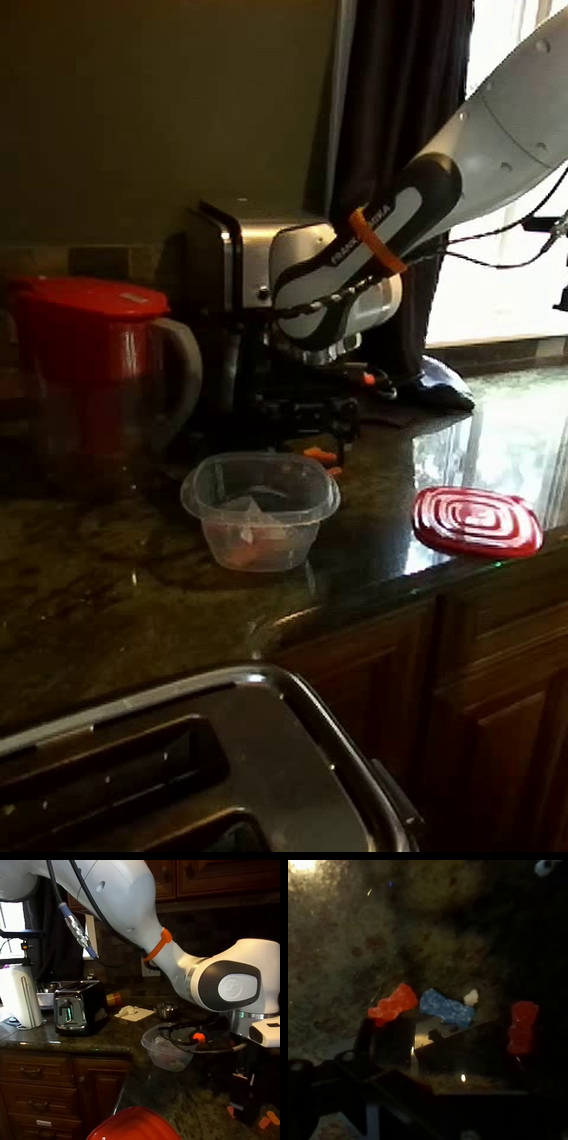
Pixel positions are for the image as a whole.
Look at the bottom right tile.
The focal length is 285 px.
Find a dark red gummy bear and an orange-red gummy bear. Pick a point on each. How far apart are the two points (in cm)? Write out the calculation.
Dark red gummy bear: at (523, 1027), depth ≈ 15.3 cm
Orange-red gummy bear: at (395, 1003), depth ≈ 15.4 cm
Gap in the image plane ≈ 7.0 cm
Depth gap = 15.4 - 15.3 = 0.1 cm
Total distance = √(gap in the image plane² + depth gap²) = √(7.0² + 0.1²) = 7.0 cm
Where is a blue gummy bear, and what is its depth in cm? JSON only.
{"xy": [445, 1007], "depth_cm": 15.6}
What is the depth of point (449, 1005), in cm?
15.6
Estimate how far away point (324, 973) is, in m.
0.16
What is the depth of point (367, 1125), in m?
0.10
